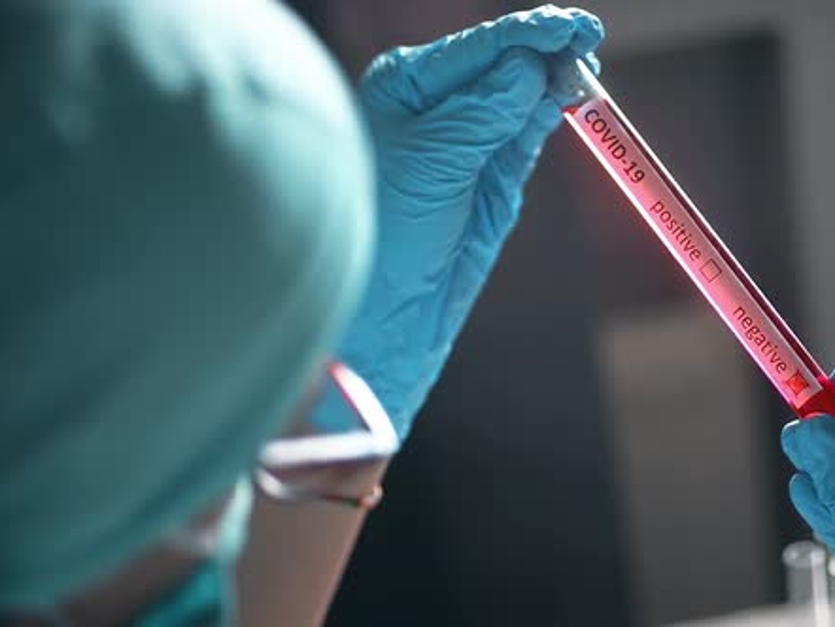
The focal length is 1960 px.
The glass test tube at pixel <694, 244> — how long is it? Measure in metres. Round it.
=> 0.14 m
